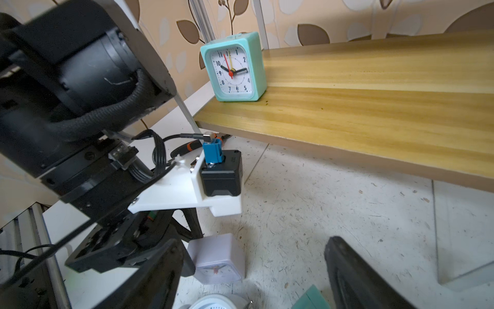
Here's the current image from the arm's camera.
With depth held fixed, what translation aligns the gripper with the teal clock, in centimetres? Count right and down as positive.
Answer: (-2.1, -9.1)
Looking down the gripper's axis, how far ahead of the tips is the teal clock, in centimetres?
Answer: 13.9
